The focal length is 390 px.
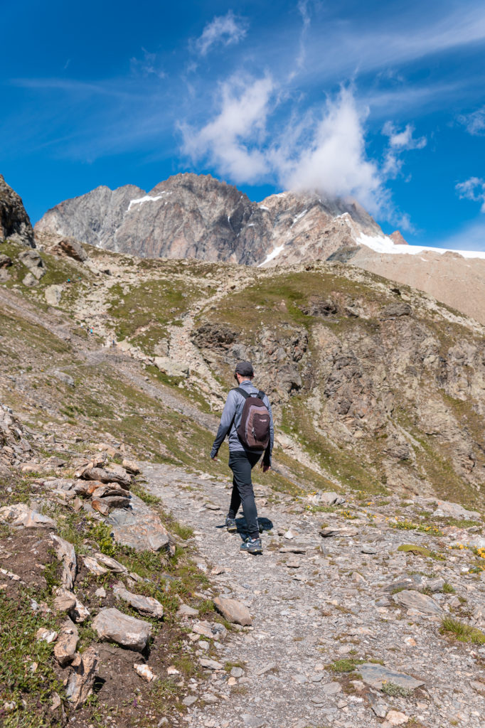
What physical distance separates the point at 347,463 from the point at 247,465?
3905 cm

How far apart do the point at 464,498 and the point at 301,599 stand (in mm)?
48624

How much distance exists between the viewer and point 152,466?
789 inches

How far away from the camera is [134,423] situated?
91.7 feet

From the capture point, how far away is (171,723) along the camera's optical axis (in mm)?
4527

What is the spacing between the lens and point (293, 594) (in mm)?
8328

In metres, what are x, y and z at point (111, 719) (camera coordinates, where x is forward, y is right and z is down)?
(4.29, -1.43, 3.86)

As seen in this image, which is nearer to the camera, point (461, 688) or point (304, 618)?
point (461, 688)

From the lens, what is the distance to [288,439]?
4609 centimetres

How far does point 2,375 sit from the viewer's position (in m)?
24.5

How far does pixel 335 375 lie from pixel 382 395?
25.9 ft

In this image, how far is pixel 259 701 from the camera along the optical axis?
5.07m

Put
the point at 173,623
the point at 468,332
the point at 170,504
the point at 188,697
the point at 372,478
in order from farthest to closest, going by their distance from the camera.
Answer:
the point at 468,332 > the point at 372,478 > the point at 170,504 > the point at 173,623 > the point at 188,697

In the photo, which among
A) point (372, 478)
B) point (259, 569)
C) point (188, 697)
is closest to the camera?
point (188, 697)

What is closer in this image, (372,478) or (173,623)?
(173,623)

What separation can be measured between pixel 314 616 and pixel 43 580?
4926mm

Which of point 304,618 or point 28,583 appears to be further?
point 304,618

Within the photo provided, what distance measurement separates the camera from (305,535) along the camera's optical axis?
11734 mm

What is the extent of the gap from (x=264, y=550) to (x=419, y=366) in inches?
2316

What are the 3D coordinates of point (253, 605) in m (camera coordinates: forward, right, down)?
(7.71, 0.22, 4.72)

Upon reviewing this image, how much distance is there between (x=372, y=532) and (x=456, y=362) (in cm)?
5992

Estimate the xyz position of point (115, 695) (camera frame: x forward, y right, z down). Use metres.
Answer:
(4.60, -1.48, 3.87)

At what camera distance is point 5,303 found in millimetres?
46750
